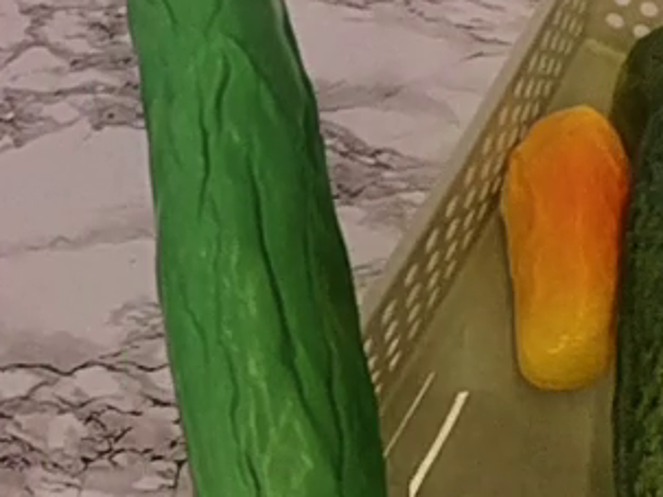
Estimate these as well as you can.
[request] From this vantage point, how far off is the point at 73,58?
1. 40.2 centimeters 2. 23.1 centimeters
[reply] 1
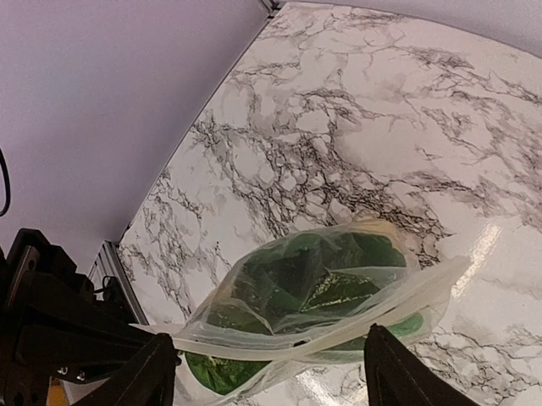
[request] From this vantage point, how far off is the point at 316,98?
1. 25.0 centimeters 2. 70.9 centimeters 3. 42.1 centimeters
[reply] 3
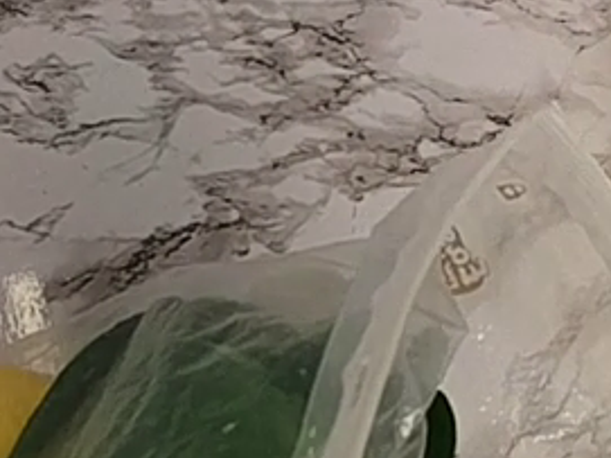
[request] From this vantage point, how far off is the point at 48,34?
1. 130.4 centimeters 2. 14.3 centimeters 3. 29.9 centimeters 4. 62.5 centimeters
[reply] 3
